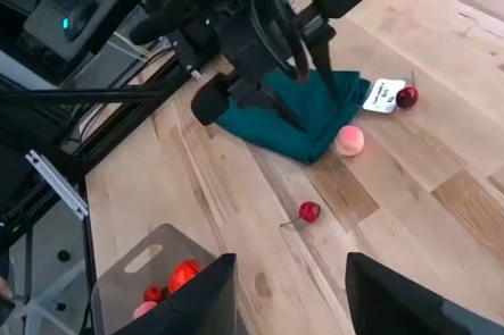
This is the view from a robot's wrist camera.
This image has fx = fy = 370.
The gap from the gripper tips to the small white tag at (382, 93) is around 15 inches.
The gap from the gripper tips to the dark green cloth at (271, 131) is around 16 inches.
